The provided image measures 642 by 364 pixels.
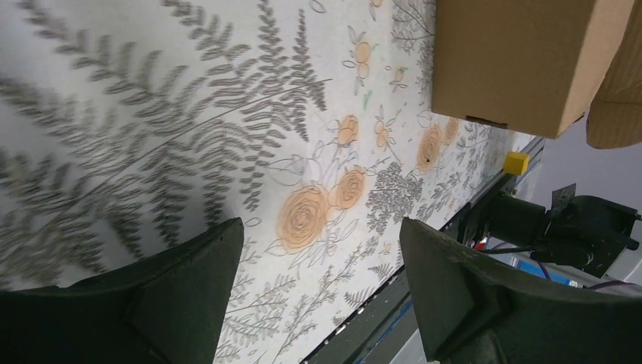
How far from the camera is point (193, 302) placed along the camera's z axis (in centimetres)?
9.8

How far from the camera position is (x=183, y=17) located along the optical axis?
0.362 ft

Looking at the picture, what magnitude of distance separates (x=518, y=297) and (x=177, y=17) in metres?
0.13

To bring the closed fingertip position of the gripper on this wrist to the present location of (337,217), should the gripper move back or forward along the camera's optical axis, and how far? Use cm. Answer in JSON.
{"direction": "forward", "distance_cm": 6.1}

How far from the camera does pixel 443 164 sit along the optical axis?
31.1cm

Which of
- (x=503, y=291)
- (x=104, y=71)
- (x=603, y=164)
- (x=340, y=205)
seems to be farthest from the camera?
(x=603, y=164)

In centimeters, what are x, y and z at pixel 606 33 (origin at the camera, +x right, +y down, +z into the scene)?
(16.9, -9.0, 19.1)

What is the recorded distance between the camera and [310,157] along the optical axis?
0.576 feet

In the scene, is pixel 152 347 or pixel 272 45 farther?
pixel 272 45

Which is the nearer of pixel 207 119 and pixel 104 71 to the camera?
pixel 104 71

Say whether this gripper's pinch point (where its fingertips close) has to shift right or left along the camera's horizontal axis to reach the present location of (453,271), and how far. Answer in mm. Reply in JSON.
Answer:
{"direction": "right", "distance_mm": 37}

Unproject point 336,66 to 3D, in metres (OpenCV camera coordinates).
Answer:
(0.007, -0.062, 0.170)

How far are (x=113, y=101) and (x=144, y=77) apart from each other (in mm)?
13

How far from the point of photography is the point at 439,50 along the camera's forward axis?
23.3cm

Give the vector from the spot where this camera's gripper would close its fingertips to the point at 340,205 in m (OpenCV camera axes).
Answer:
(0.014, -0.006, 0.060)

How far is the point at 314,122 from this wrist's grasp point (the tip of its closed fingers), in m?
0.06

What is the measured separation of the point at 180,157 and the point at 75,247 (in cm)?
4.5

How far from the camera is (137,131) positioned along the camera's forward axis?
0.362ft

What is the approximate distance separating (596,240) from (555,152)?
376 millimetres

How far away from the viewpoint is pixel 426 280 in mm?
108

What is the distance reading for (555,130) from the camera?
19.2cm

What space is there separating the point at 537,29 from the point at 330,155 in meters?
0.14

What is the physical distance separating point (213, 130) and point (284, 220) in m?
0.07

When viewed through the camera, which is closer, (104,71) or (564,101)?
(104,71)

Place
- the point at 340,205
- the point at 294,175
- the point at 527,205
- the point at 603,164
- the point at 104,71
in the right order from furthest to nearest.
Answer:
the point at 603,164, the point at 527,205, the point at 340,205, the point at 294,175, the point at 104,71

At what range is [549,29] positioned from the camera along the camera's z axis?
0.582 feet

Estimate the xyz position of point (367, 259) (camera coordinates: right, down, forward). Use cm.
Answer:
(3.5, 5.8, 25.6)
